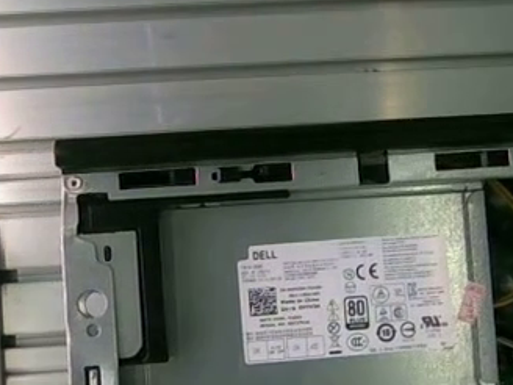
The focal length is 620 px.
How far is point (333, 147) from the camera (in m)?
0.216
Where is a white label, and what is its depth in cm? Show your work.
Position in the image: (335, 298)
Edge pixels: (242, 306), (449, 290)
Size in pixels = √((449 − 242)² + (306 − 290)²) = 208 px
Actual size ≈ 7.7 cm
Depth = focal length × actual size / size in pixels = 620 × 7.7 / 208 = 23.0 cm
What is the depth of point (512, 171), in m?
0.219
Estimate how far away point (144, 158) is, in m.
0.214
